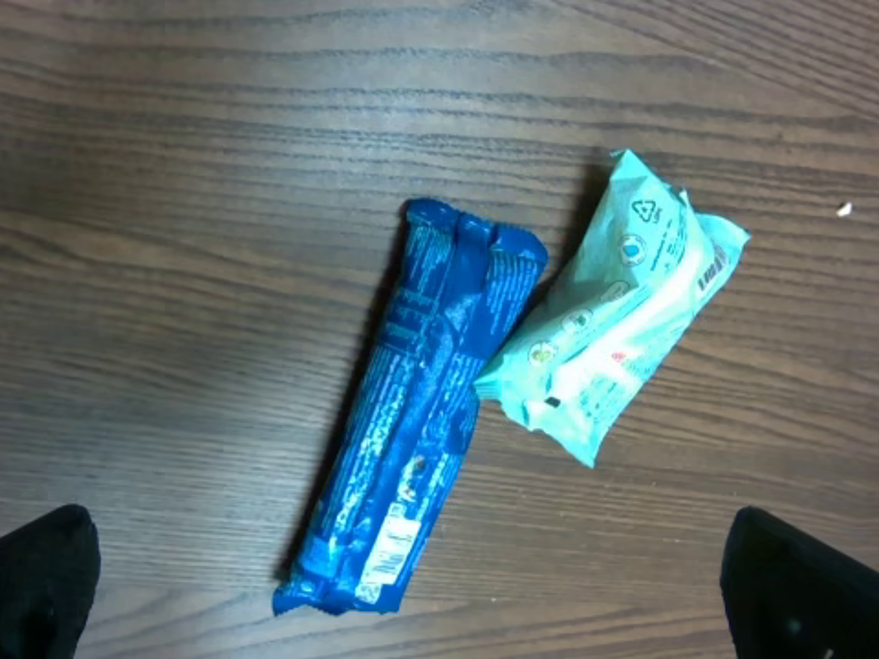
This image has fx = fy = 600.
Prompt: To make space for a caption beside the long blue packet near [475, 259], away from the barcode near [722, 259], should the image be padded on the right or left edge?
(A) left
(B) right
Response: A

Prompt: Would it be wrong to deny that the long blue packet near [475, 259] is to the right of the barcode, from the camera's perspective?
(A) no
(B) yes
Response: A

